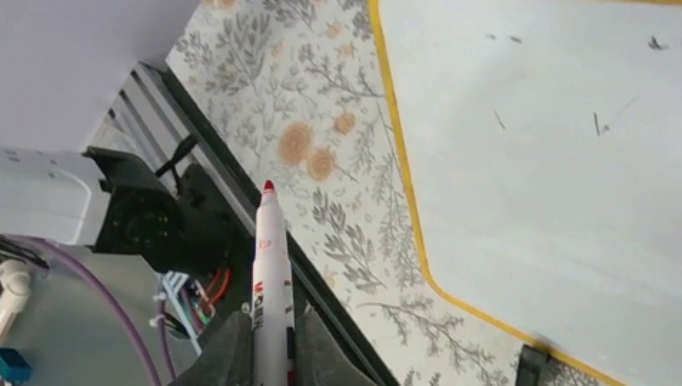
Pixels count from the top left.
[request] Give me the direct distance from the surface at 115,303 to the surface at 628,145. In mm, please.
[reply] The distance is about 572 mm.
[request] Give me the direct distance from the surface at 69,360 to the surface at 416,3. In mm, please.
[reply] The distance is about 629 mm.
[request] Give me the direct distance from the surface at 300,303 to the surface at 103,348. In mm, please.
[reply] The distance is about 299 mm.
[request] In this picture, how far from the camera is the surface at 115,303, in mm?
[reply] Roughly 665 mm from the viewpoint.
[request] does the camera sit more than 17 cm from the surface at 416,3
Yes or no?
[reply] yes
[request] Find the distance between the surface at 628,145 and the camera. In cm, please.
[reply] Approximately 24.3 cm.
